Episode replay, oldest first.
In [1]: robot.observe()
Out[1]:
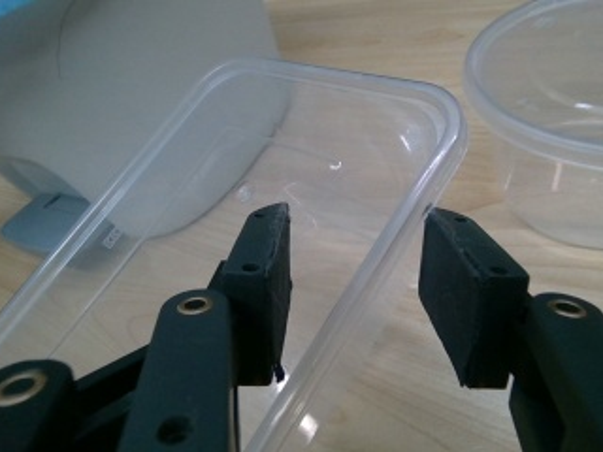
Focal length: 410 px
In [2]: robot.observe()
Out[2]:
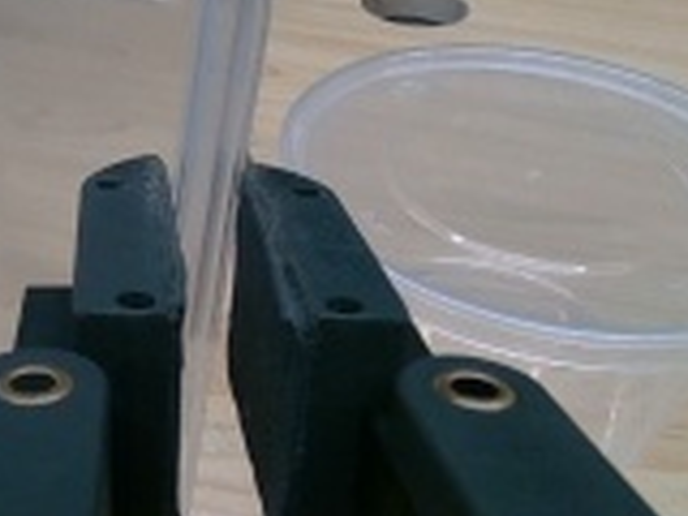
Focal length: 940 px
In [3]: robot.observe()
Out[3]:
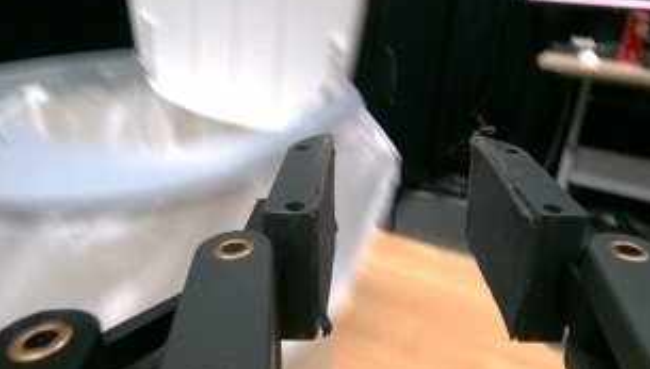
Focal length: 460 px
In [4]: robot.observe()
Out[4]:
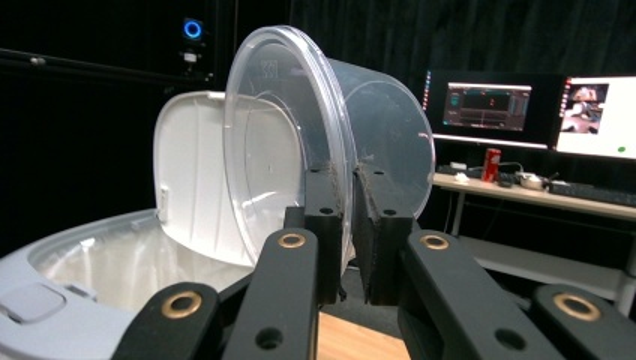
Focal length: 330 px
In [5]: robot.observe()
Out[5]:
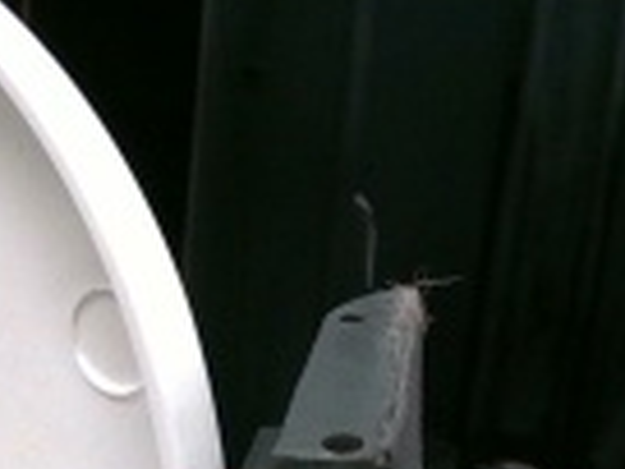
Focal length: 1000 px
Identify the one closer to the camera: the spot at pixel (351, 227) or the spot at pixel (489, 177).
The spot at pixel (351, 227)
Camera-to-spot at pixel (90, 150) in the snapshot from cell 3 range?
Approximately 16.2 cm
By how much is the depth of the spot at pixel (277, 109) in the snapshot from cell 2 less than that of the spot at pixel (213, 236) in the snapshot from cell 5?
117.7 cm
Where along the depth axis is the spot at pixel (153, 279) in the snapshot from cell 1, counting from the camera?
Approximately 22.8 cm
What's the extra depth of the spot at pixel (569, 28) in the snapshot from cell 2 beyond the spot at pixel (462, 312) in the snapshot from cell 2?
Approximately 26.7 cm
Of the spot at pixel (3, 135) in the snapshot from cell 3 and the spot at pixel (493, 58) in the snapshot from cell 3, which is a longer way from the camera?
The spot at pixel (493, 58) in the snapshot from cell 3
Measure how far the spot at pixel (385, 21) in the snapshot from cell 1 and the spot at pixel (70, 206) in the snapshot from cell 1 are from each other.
Approximately 29.5 cm
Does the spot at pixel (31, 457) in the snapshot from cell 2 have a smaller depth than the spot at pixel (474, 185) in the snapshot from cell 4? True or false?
True
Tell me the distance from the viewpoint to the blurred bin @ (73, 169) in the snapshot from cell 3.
Approximately 15.4 cm
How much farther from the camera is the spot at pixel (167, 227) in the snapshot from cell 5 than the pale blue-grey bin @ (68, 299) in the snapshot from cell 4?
130.7 cm
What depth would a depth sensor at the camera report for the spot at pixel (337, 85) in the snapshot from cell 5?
Approximately 145.6 cm
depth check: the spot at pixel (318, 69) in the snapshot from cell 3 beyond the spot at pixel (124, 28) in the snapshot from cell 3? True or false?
False
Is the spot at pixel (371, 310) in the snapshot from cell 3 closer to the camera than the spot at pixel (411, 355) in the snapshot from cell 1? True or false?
False
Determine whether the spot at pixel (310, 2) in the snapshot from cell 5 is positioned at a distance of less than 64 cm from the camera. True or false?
False
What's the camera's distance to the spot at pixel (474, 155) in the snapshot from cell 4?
Approximately 175.3 cm
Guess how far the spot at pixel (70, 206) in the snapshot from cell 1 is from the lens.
Approximately 25.3 cm
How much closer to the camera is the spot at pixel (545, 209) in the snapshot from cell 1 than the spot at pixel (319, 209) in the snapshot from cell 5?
130.9 cm
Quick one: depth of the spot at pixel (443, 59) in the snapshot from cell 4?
Approximately 187.4 cm
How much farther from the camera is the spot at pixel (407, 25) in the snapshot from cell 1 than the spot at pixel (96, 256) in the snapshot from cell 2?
25.9 cm
